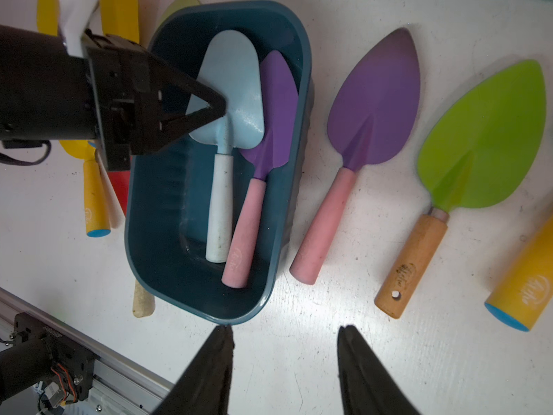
sideways move to the yellow handle near (516, 303) - 6.0 inches right
distance from fingertips to the purple shovel near (269, 154) - 7.1 inches
forward TCP travel left to the dark teal storage box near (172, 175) - 8.0 inches
